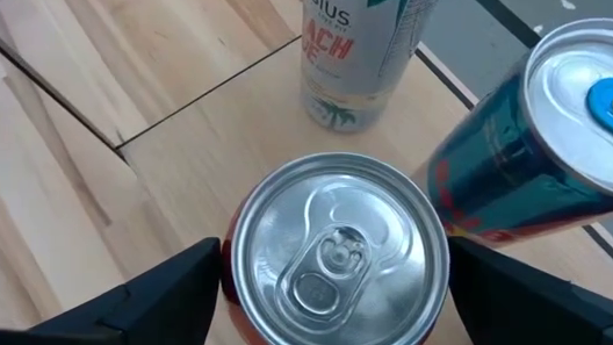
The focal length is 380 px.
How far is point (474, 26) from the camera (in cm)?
133.1
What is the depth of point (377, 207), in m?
0.102
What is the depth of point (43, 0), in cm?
31.7
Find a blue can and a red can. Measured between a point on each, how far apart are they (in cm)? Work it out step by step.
Blue can: pixel (567, 150), depth ~ 9.4 cm
Red can: pixel (333, 254), depth ~ 9.7 cm
Gap across the image ~ 6.4 cm
Depth gap = 9.7 - 9.4 = 0.3 cm
Total distance = sqrt(gap across the image**2 + depth gap**2) = sqrt(6.4**2 + 0.3**2) = 6.4 cm
